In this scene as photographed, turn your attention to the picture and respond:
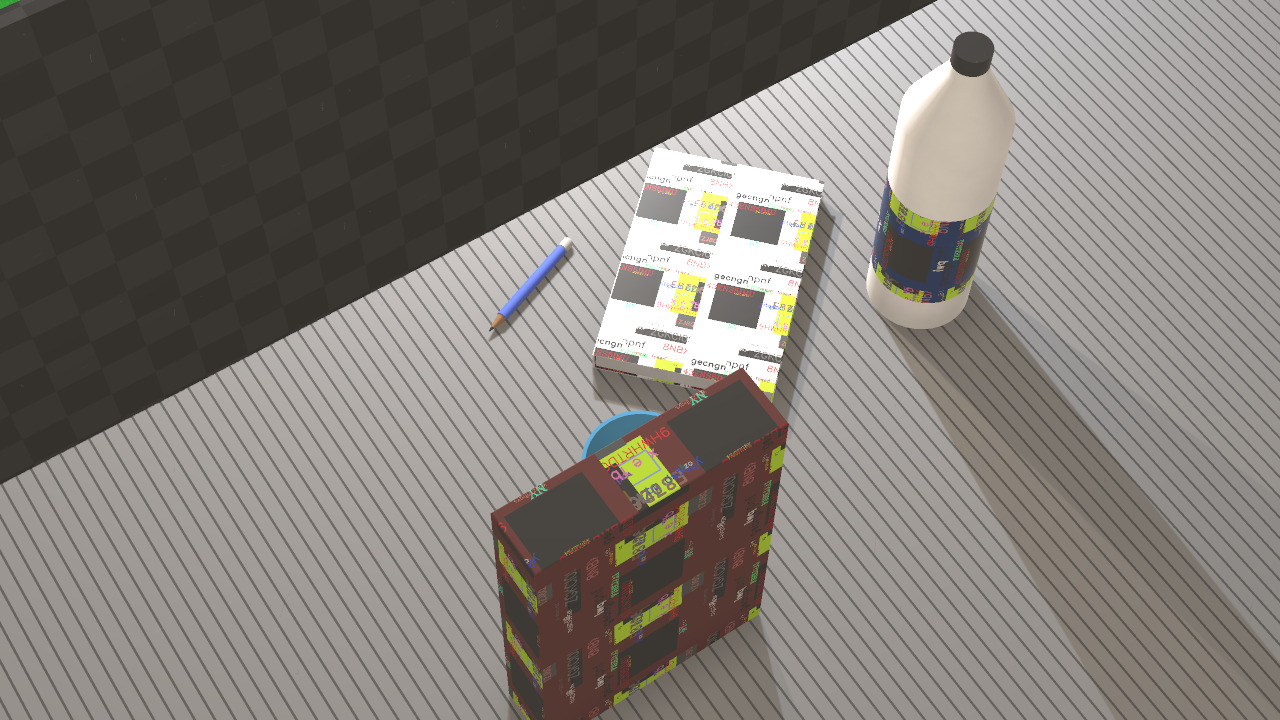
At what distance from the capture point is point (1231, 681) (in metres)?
1.542

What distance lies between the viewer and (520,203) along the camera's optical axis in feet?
7.627

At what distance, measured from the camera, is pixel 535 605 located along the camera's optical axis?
1296 mm

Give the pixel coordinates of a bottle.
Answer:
[940,188]

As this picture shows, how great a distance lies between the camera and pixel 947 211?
1565mm

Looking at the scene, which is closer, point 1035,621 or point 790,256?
point 1035,621

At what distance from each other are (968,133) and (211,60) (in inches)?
28.89

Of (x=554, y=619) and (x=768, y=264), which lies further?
(x=768, y=264)

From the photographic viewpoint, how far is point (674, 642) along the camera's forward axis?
1498 millimetres

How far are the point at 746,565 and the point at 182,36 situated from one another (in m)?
0.736

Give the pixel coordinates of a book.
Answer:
[709,273]

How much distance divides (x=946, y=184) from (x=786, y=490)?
28.0cm

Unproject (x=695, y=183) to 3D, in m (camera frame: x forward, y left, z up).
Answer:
(1.760, -0.049, 0.154)

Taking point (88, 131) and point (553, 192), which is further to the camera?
point (553, 192)

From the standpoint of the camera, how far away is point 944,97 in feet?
4.894

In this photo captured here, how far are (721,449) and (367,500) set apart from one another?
0.415 metres

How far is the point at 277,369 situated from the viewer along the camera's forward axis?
5.501 feet

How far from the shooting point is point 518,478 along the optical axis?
1626 millimetres

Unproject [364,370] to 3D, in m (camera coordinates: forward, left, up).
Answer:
(1.677, 0.229, -0.009)
